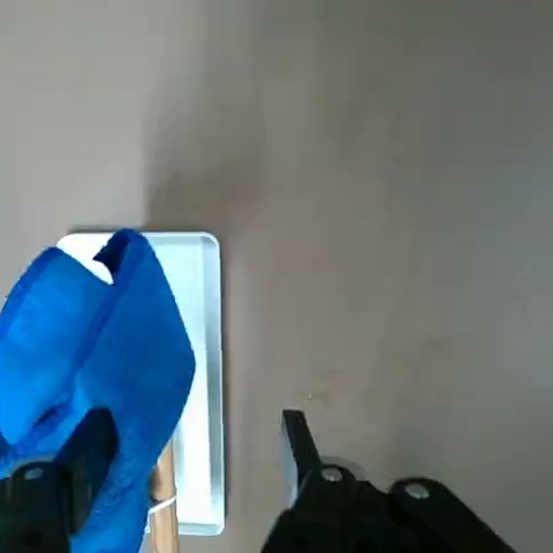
* **Image vertical correction to aim the gripper at the blue rag located at <82, 342>:** up
* **required lateral move for the blue rag located at <82, 342>:** left
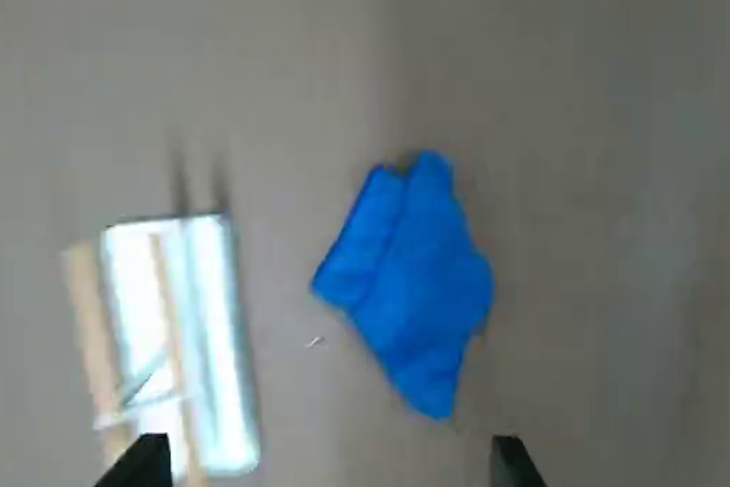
* **required lateral move for the blue rag located at <403, 269>:** right
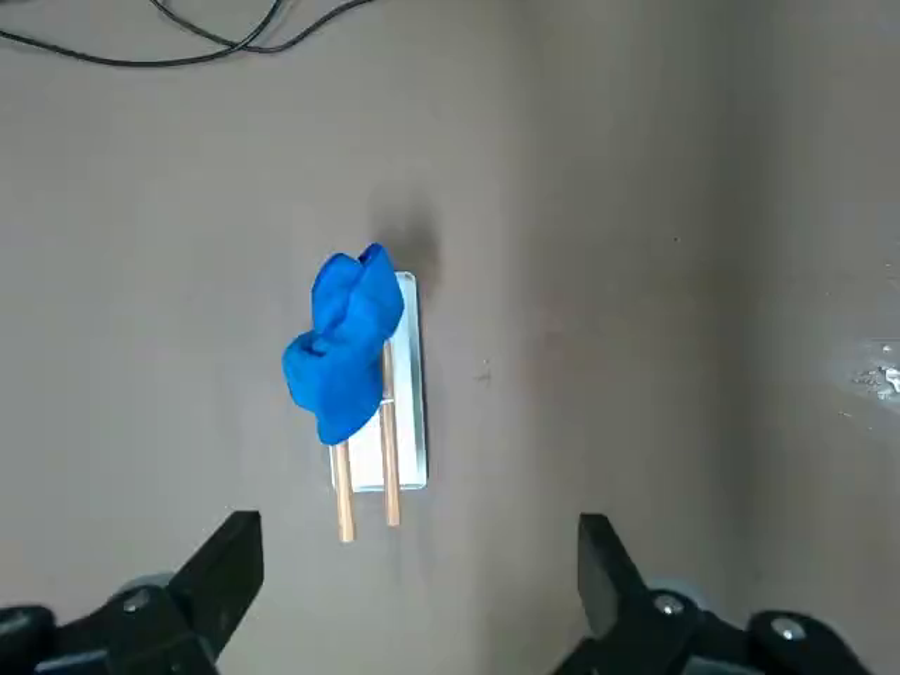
* **required lateral move for the blue rag located at <332, 364>:** left
